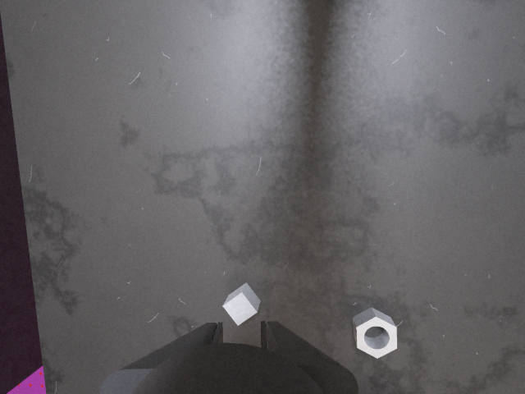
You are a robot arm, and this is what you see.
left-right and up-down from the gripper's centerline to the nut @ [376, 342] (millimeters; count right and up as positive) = [110, -68]
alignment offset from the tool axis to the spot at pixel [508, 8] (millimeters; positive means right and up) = [197, 203]
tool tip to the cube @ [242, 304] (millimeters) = 120
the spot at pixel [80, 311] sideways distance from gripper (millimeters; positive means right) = -174
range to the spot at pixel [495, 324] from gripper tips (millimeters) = 240
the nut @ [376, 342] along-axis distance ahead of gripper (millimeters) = 115
